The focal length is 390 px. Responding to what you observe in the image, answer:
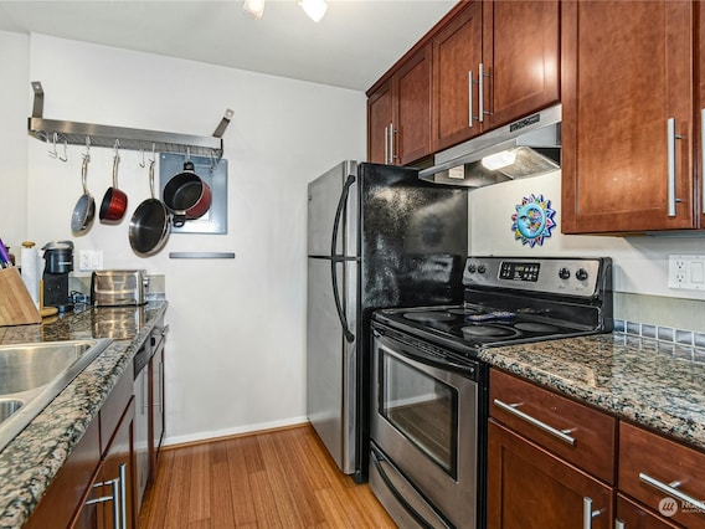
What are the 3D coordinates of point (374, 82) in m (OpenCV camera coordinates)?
(0.15, -1.27, 2.69)

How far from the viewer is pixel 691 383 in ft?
3.08

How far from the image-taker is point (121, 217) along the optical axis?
2262 mm

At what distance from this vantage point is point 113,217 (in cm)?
223

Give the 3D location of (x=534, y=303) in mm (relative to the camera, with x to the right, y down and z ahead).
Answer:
(834, 179, 1767)

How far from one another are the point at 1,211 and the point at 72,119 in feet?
2.07

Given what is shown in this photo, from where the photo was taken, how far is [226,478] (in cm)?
208

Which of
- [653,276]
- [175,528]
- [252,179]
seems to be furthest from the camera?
[252,179]

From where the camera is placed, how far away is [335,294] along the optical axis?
206cm

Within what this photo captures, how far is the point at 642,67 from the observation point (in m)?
1.11

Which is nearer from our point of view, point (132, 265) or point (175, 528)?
point (175, 528)

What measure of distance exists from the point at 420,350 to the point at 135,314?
54.3 inches

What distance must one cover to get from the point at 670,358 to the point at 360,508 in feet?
4.77

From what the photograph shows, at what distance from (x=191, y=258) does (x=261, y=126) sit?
1.00 metres

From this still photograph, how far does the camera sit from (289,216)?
2.68 m

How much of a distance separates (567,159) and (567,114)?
15 cm

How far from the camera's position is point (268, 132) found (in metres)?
2.63

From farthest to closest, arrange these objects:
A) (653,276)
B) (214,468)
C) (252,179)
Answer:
(252,179) > (214,468) > (653,276)

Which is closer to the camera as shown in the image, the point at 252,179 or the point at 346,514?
the point at 346,514

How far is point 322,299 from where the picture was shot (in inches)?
92.1

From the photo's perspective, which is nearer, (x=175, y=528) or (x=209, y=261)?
(x=175, y=528)

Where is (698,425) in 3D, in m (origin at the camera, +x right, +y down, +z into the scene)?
(0.64, 0.30, 0.71)

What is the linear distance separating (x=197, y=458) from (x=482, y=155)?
89.3 inches
